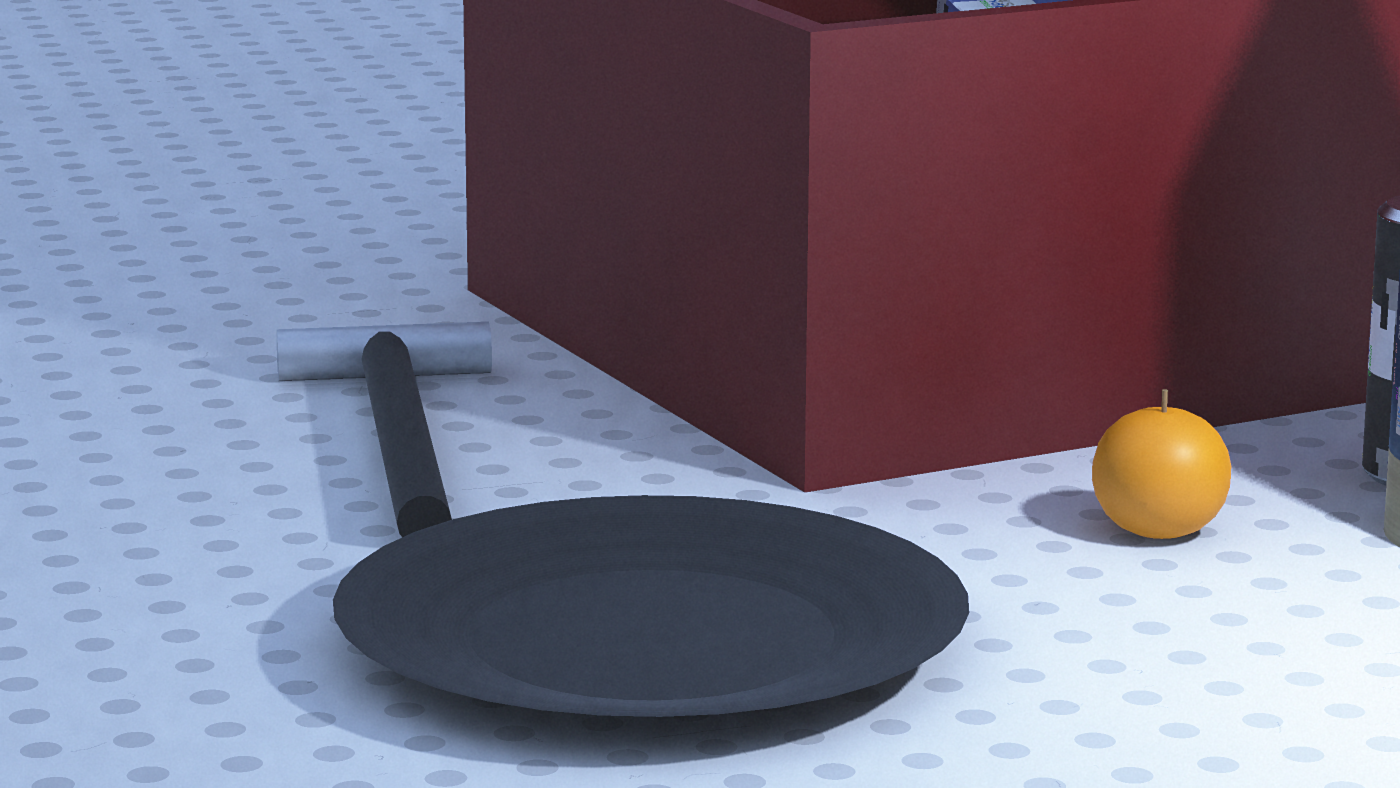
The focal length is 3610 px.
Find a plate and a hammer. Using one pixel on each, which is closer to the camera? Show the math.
Plate: pixel (651, 605), depth ≈ 154.3 cm
Hammer: pixel (394, 394), depth ≈ 176.2 cm
Depths: 154.3 < 176.2
Closer: plate
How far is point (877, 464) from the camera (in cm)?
171.5
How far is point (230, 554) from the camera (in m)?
1.615
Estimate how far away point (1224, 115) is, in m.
1.753
